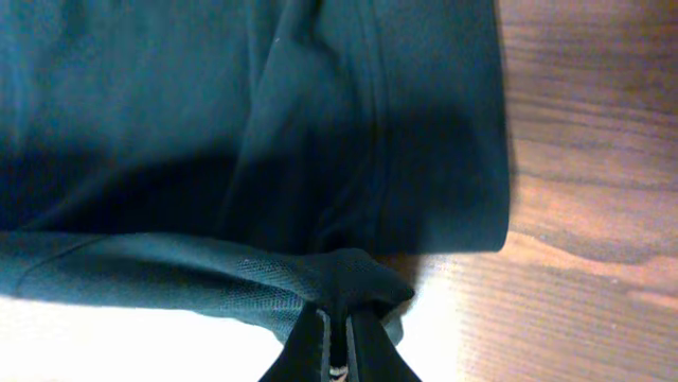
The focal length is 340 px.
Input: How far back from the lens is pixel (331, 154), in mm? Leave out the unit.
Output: 200
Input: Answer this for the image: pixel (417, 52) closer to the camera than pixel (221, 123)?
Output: Yes
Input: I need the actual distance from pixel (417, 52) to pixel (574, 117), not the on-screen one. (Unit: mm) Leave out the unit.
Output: 85
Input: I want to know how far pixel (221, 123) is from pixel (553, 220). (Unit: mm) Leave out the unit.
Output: 196
